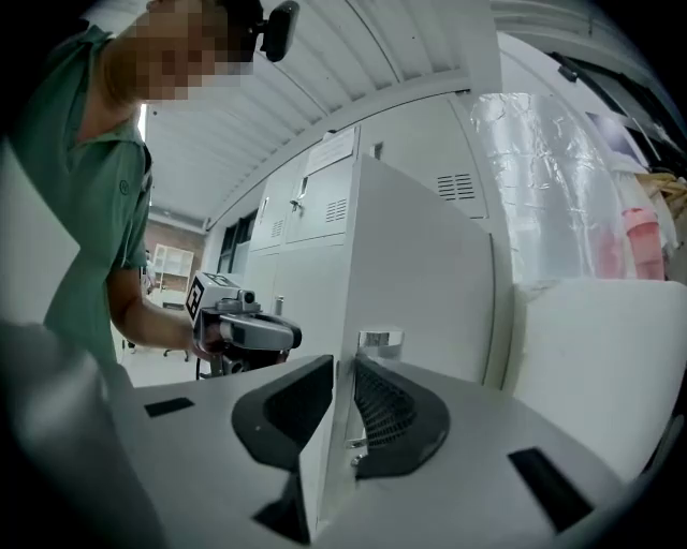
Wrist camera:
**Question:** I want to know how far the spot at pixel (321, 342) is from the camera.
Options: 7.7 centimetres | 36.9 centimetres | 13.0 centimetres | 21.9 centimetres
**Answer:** 36.9 centimetres

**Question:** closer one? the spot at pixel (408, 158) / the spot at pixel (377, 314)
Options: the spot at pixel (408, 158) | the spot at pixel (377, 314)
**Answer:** the spot at pixel (377, 314)

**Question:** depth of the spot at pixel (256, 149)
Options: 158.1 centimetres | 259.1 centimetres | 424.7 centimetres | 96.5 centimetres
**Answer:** 158.1 centimetres

